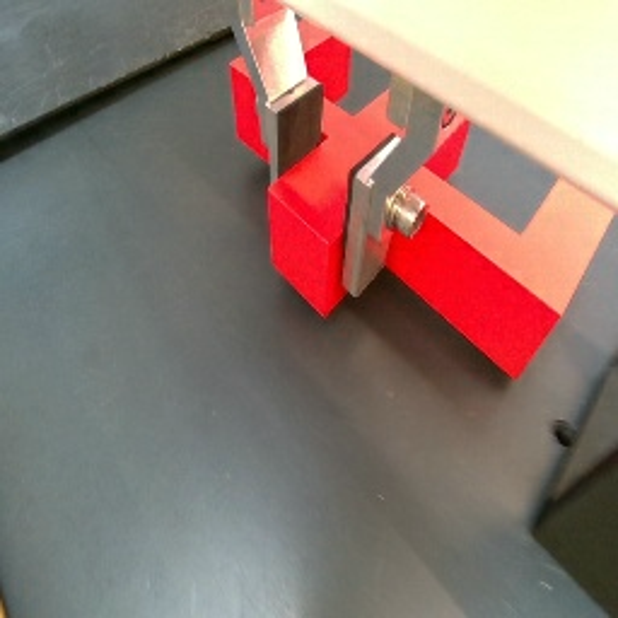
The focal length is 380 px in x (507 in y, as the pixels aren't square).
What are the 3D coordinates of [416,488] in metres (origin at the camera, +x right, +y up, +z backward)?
(0.037, -0.043, -0.121)

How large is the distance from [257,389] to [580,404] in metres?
0.12

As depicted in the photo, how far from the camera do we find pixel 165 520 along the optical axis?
117mm

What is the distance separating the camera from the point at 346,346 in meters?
0.15

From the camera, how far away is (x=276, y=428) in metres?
0.13

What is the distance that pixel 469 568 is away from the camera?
0.359 feet

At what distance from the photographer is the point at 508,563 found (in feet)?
0.36

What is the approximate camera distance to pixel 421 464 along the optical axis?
0.12 m

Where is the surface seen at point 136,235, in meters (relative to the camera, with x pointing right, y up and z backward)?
(-0.078, 0.027, -0.179)

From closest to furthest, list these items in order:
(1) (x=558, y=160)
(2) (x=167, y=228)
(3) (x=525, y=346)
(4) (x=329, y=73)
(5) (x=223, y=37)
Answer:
(1) (x=558, y=160)
(3) (x=525, y=346)
(2) (x=167, y=228)
(4) (x=329, y=73)
(5) (x=223, y=37)

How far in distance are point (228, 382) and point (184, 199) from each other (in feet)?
0.28

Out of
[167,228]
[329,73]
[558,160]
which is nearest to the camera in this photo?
[558,160]

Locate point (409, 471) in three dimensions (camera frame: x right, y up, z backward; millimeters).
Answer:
(35, -39, -123)

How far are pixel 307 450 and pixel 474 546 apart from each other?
0.06 metres

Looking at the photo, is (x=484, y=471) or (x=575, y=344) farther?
(x=575, y=344)

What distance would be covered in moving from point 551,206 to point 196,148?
17.4 cm

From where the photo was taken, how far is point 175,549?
0.11m

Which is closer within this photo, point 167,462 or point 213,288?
point 167,462

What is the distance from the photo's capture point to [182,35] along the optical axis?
0.25m

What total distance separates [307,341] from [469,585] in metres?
0.08

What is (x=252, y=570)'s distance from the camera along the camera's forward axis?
0.361 ft

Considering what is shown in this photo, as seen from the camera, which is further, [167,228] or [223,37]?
[223,37]

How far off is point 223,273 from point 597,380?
0.15 m
